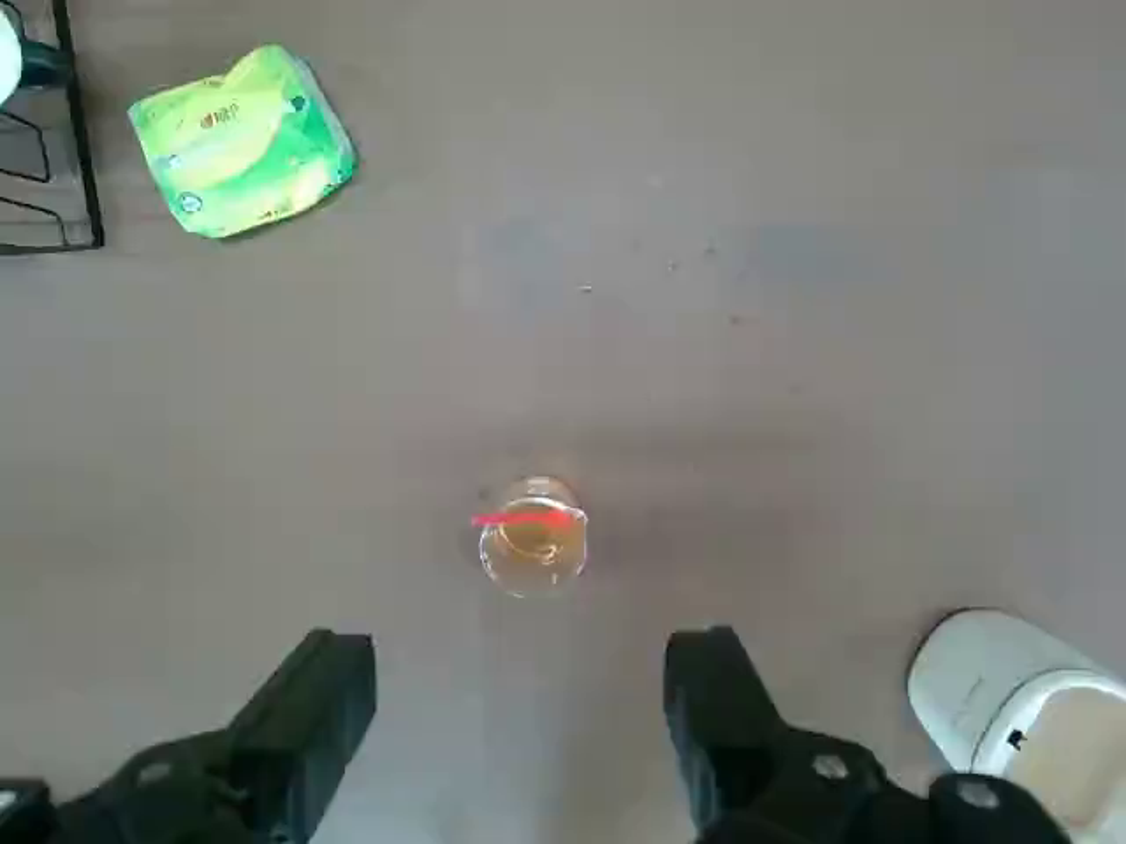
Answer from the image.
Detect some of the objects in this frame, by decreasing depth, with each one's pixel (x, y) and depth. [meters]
- clear glass cup: [544, 547]; 0.555 m
- black wire rack: [48, 192]; 0.554 m
- red straw: [556, 517]; 0.543 m
- green tissue pack: [257, 143]; 0.500 m
- white plastic container: [996, 693]; 0.494 m

